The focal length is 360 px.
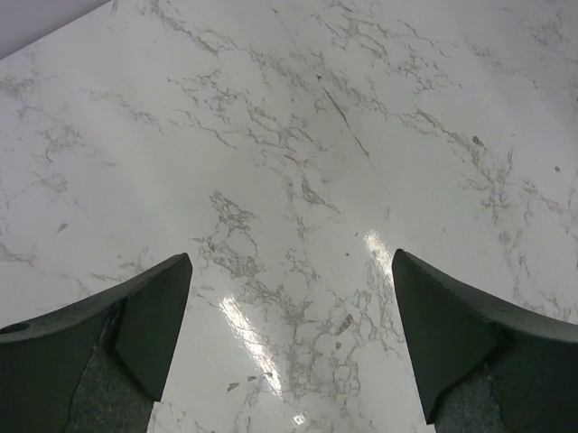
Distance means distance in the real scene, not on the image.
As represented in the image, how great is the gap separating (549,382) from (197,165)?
0.335 meters

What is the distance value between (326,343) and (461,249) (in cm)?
17.1

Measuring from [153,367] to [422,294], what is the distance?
9.0 centimetres

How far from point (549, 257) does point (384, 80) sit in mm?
259

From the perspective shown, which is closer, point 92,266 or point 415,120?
point 92,266

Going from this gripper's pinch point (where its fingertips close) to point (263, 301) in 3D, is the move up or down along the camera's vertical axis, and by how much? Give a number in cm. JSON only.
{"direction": "down", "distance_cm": 6.5}

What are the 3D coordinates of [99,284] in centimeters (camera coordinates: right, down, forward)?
(-19.0, 6.5, 34.3)

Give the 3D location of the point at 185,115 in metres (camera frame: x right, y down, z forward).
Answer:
(-0.109, -0.102, 0.354)

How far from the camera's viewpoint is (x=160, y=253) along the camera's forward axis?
0.348 m

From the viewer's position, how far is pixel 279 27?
364 mm

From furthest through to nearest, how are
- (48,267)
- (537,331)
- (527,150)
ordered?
(527,150) > (48,267) > (537,331)

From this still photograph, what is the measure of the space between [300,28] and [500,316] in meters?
0.360

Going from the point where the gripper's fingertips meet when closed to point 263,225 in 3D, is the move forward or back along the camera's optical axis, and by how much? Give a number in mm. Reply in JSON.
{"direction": "forward", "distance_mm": 207}

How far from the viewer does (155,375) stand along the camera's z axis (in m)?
0.113

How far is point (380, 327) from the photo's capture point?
0.361 m

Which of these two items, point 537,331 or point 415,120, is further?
point 415,120

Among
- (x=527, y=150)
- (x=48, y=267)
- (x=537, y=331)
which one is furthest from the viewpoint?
(x=527, y=150)

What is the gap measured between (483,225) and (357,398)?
0.222m

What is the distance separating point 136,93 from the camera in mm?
351

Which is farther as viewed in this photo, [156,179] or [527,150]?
[527,150]

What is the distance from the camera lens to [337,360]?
35.6cm

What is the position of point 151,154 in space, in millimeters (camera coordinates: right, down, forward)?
(-142, -63, 350)

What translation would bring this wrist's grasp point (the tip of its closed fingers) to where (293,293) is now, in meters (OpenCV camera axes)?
(0.001, 0.058, 0.206)

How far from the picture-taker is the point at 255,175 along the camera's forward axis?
0.357 m

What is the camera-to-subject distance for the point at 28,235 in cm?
33.9

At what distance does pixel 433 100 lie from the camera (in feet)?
1.223

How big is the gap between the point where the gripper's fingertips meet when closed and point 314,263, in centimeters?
21.2
